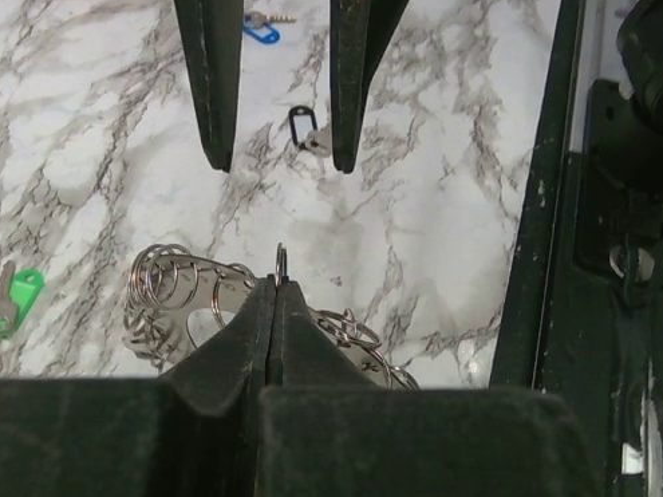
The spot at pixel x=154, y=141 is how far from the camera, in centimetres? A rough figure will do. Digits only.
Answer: 41
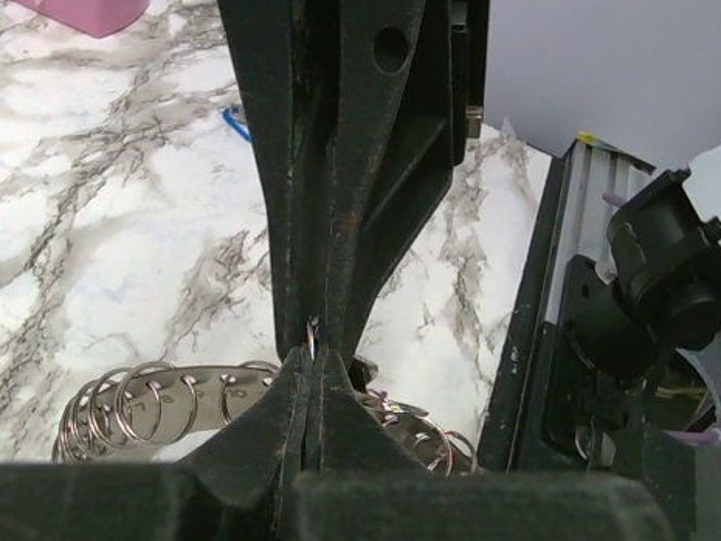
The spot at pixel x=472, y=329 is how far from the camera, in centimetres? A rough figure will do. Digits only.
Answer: 45
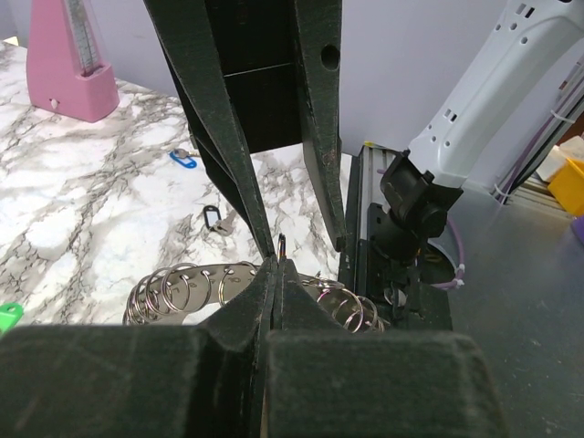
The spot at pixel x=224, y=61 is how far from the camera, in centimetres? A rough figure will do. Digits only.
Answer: 16
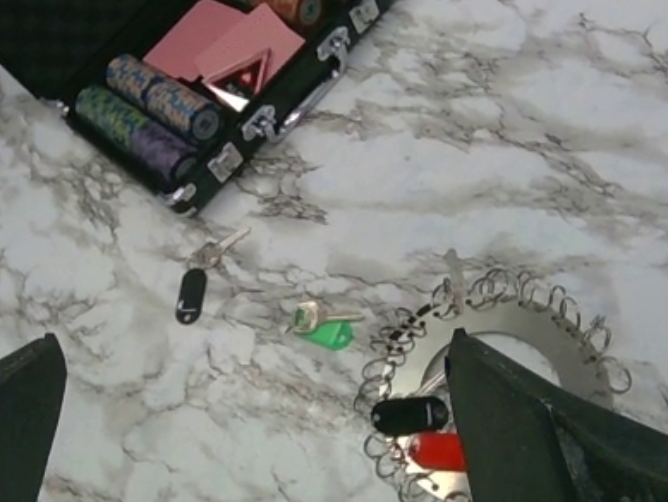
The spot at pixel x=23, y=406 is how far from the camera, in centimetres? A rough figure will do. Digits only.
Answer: 12
